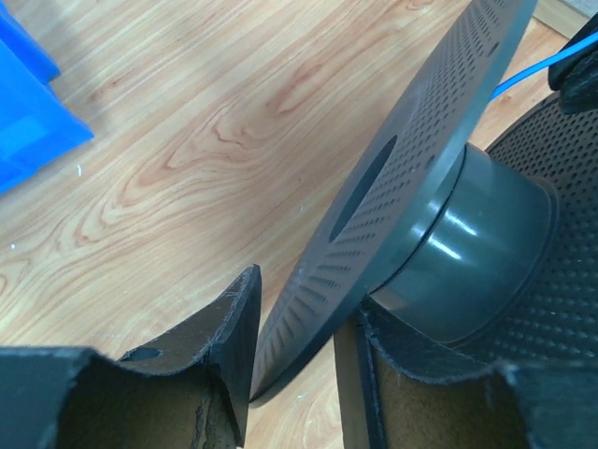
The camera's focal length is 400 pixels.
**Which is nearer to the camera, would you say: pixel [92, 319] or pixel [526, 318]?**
Pixel [526, 318].

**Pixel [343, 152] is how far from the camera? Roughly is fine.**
Approximately 28 centimeters.

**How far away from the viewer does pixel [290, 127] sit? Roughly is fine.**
Approximately 28 centimeters.

